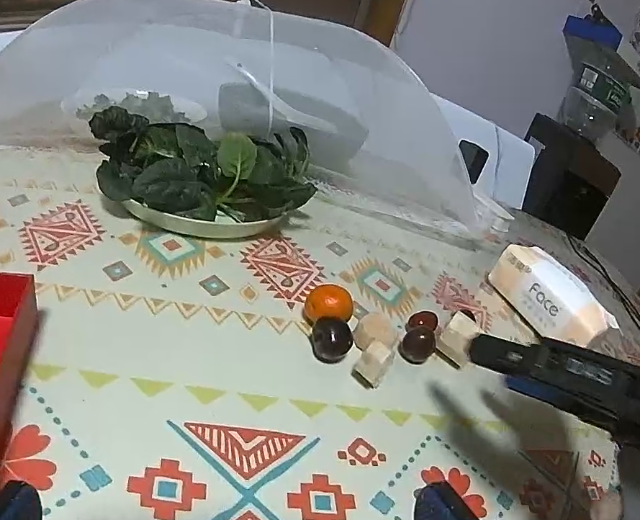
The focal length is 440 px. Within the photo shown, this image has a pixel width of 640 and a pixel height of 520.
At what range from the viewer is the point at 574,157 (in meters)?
1.404

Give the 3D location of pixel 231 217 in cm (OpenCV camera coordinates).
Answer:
(-7.5, -3.7, 37.7)

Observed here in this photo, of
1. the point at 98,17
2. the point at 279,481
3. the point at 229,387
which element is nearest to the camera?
the point at 279,481

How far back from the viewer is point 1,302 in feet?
0.688

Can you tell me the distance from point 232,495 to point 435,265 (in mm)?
347

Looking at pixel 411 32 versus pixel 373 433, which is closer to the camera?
pixel 373 433

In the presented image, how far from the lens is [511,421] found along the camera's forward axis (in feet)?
1.001

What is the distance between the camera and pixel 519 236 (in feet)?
2.296

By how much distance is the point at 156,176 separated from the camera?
12.37 inches

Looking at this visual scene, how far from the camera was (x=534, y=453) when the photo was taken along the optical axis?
285 mm

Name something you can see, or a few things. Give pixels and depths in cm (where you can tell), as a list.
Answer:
- red tray (1,371): 15.8 cm
- mesh food cover (233,62)

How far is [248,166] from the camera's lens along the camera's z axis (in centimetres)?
37.1

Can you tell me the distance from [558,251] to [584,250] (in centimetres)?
15.8

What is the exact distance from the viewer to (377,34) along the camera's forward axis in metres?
1.387

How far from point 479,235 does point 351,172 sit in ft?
0.564

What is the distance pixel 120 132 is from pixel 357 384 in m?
0.293

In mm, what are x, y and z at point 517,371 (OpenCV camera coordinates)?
(108, 53, 215)

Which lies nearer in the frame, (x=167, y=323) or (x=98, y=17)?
(x=167, y=323)
